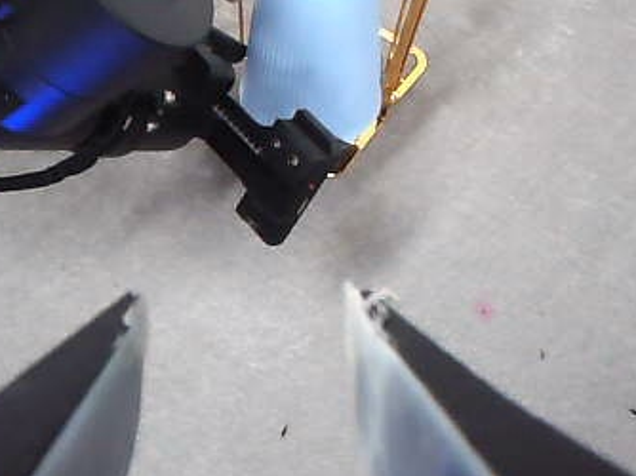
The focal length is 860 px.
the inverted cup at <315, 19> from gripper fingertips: 0.279 metres
